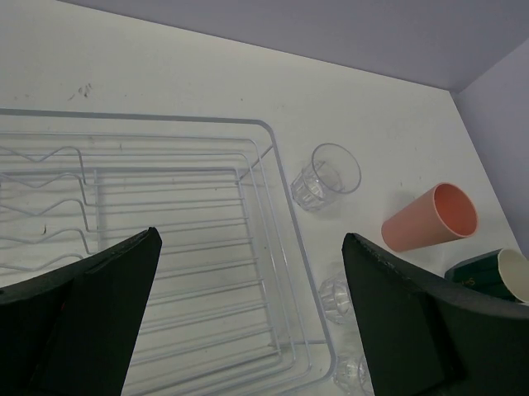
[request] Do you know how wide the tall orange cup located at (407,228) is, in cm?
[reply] 7.7 cm
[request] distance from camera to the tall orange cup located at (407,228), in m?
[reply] 0.513 m
